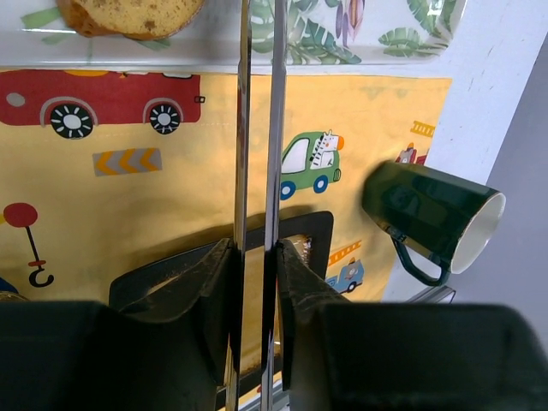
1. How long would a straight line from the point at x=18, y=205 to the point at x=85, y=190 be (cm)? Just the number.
3.1
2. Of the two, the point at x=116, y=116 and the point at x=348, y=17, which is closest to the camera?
point at x=116, y=116
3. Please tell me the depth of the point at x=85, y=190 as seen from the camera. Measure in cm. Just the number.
18.6
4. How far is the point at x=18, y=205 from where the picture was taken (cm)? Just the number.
16.8
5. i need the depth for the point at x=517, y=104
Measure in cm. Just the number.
53.3
